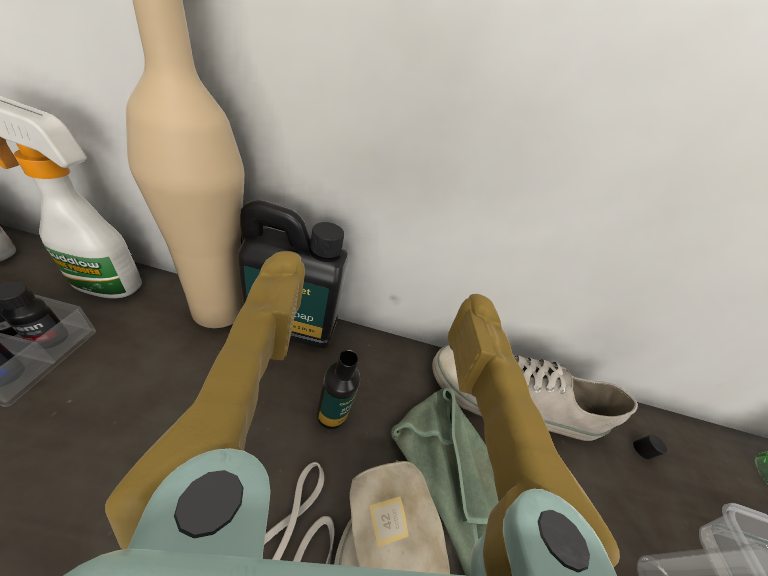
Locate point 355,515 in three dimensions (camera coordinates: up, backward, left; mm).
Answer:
(-185, -234, 23)

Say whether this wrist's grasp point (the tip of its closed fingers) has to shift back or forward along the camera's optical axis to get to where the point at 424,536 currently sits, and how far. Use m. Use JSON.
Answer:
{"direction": "forward", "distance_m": 0.097}

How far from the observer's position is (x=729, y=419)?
0.498 meters

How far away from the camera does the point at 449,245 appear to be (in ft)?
1.155

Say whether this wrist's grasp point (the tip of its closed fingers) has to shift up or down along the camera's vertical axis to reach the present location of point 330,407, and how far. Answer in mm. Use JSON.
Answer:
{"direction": "down", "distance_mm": 119}

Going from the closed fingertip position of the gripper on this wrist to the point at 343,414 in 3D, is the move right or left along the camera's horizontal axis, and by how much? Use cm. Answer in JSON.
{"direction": "left", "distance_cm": 4.3}

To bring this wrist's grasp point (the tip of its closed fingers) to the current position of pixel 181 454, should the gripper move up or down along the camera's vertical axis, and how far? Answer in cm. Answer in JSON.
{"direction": "down", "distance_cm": 2.4}

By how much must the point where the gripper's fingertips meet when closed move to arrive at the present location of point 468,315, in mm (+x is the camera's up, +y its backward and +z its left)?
(-5, 9, -38)

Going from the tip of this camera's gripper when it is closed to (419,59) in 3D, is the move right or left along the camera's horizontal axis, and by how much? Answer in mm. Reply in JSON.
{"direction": "right", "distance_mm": 31}

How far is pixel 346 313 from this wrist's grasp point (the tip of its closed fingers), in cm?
32.9

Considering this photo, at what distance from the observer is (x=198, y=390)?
1.104 ft

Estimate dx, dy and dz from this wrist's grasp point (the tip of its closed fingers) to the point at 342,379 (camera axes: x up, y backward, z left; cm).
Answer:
(-8.2, -14.4, 3.9)

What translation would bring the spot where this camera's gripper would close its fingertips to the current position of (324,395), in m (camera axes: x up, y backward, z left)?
(-0.104, -0.162, 0.060)

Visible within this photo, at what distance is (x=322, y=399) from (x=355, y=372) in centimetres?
5.1

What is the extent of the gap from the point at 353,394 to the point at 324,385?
31mm

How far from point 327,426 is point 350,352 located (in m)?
0.118

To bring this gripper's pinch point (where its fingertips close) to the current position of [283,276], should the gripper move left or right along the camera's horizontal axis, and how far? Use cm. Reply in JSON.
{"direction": "left", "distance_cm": 3.8}

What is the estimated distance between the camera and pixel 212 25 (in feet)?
0.804

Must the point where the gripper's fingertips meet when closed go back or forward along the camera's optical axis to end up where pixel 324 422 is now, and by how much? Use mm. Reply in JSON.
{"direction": "forward", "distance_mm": 194}

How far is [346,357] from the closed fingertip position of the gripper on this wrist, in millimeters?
166
